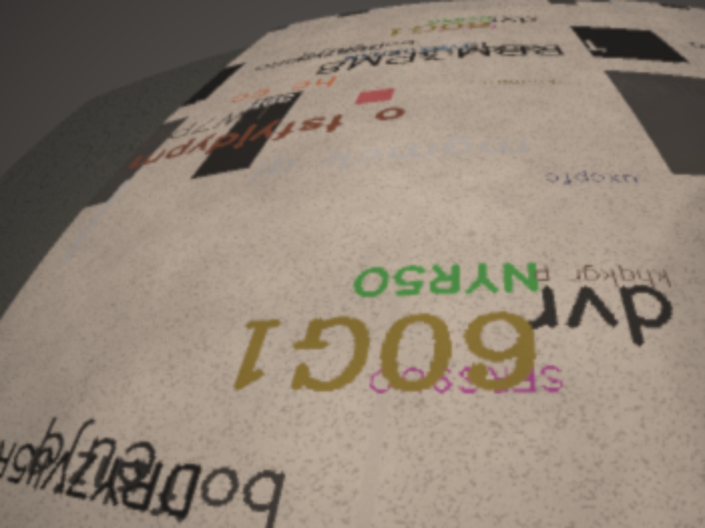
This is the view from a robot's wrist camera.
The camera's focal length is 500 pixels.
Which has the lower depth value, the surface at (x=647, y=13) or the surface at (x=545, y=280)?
The surface at (x=545, y=280).
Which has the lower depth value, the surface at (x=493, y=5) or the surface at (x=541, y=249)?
The surface at (x=541, y=249).
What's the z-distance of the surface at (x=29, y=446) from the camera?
14.2 cm.
